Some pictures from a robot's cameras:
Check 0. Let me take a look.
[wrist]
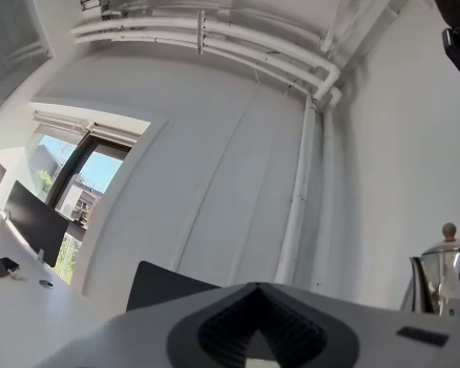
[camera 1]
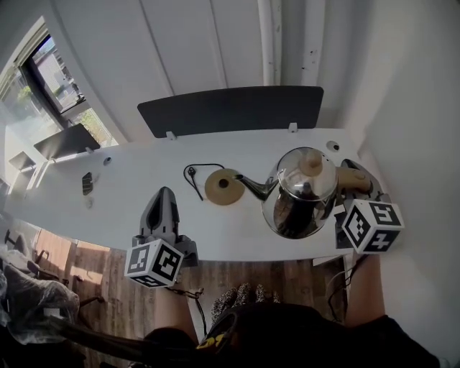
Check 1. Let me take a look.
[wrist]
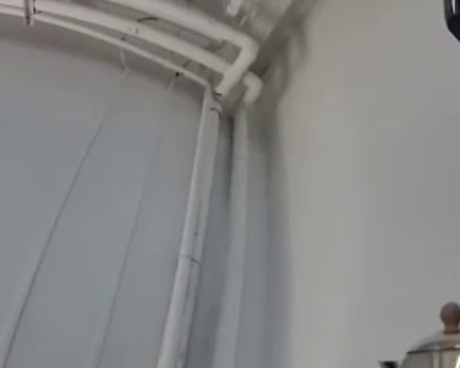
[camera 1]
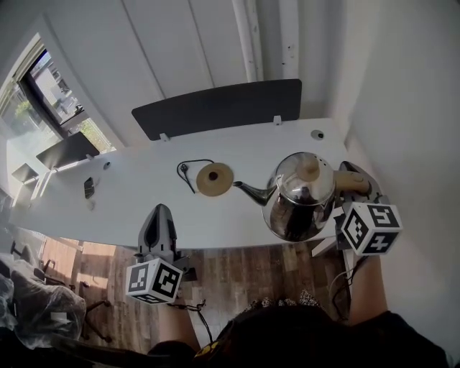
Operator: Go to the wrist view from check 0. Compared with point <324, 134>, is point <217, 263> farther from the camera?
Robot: Nope.
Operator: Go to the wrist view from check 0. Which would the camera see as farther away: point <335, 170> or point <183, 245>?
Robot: I'd go with point <335, 170>.
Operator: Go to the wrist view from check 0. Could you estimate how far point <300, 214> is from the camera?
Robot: Roughly 31.7 in.
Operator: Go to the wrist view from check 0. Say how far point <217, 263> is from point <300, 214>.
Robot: I'd say 20.3 in.
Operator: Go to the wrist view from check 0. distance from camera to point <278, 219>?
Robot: I'd say 34.4 in.
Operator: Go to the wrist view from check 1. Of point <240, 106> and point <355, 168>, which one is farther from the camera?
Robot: Looks like point <240, 106>.
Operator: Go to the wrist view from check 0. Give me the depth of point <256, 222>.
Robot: Roughly 33.7 in.
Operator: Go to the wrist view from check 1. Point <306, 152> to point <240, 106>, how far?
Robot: It comes to 22.7 in.
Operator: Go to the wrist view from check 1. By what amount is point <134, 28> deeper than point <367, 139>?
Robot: By about 12.0 in.
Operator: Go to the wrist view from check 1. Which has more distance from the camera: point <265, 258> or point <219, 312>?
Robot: Point <265, 258> lies farther out.
